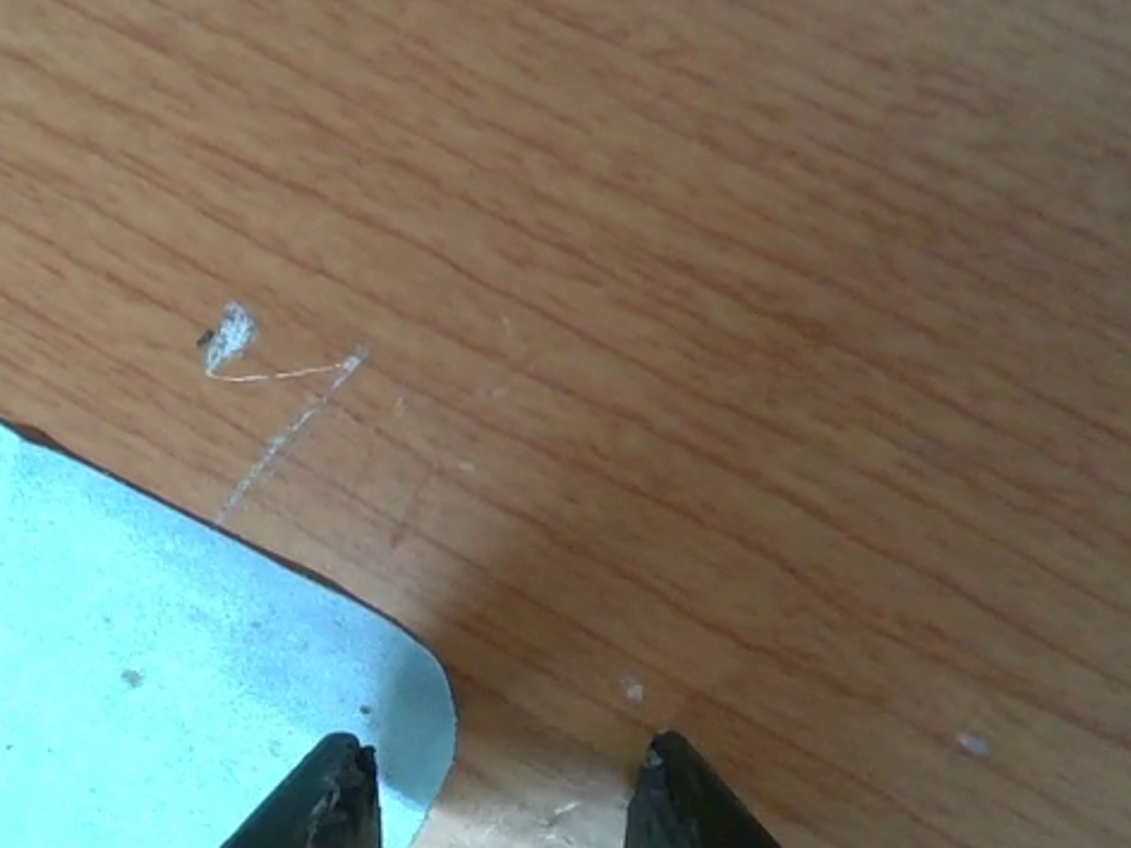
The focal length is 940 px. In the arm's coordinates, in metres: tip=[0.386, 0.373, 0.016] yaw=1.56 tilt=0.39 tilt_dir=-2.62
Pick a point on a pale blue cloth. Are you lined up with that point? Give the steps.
Pale blue cloth: pixel (17, 688)
Where the gripper would land: (510, 752)
Gap right in the image ~ -0.060 m
Gap up in the image ~ 0.002 m
Image right, in the arm's axes = (cos(yaw), sin(yaw)) = (cos(1.56), sin(1.56)) = (0.011, 1.000)
Image up, in the arm's axes = (-sin(yaw), cos(yaw)) = (-1.000, 0.011)
Move = gap right * image right + gap up * image up = -0.060 * (0.011, 1.000) + 0.002 * (-1.000, 0.011) = (-0.003, -0.060) m
Goal = tip + move = (0.386, 0.373) + (-0.003, -0.060) = (0.383, 0.313) m
Distance to move = sqrt((-0.003)**2 + (-0.060)**2) = 0.060 m
Lined up (within 0.02 m)? 0.060 >= 0.02, so no
